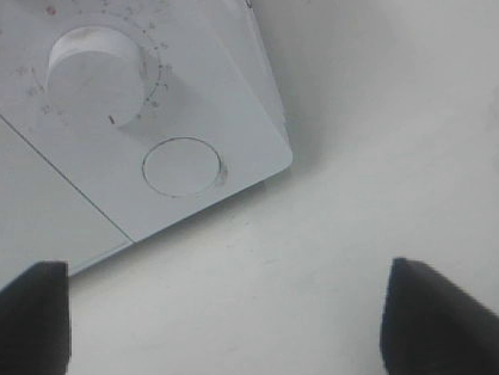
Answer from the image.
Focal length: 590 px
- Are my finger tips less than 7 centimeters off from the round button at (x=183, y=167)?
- No
